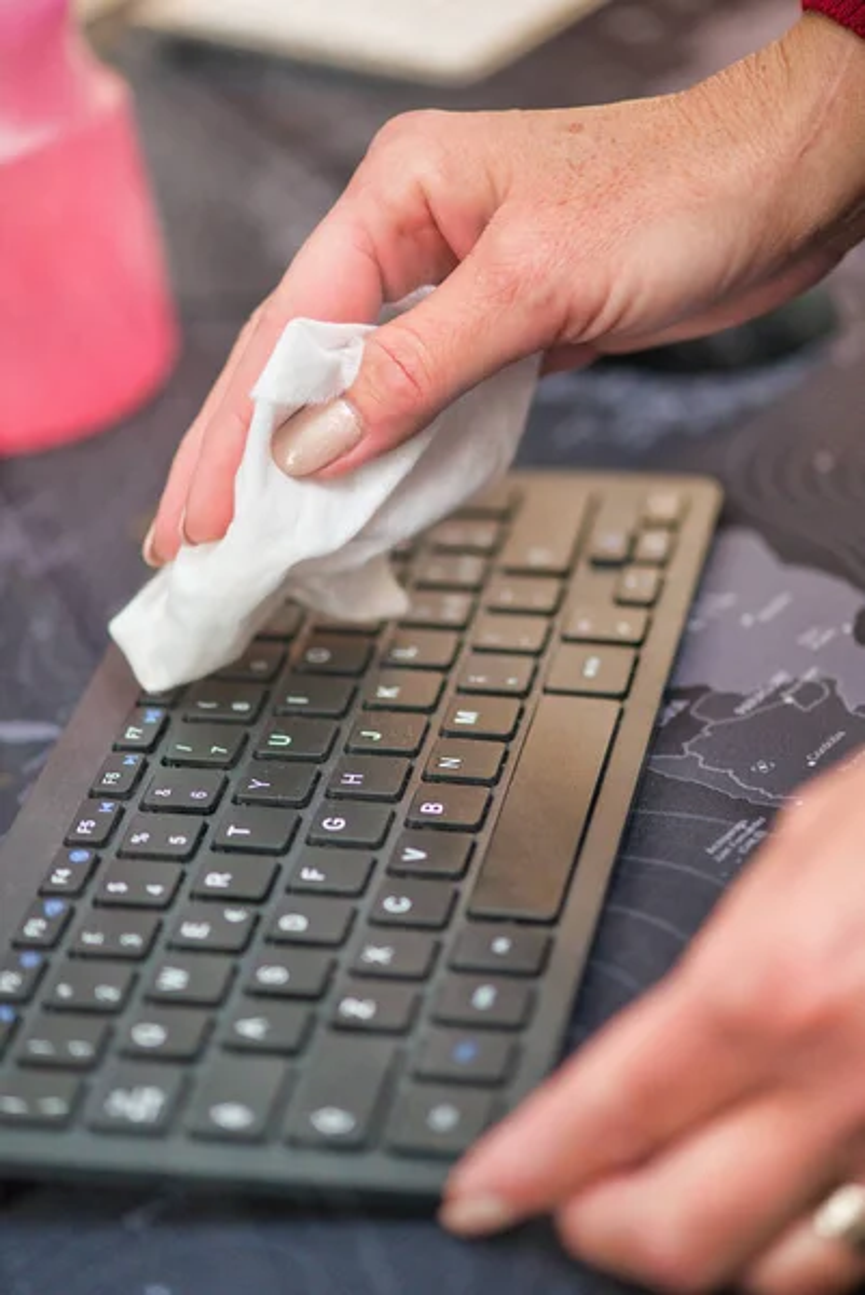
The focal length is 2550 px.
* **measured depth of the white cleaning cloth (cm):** 69.3
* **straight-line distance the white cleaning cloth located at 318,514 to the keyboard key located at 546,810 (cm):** 10.7
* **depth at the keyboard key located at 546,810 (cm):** 65.0
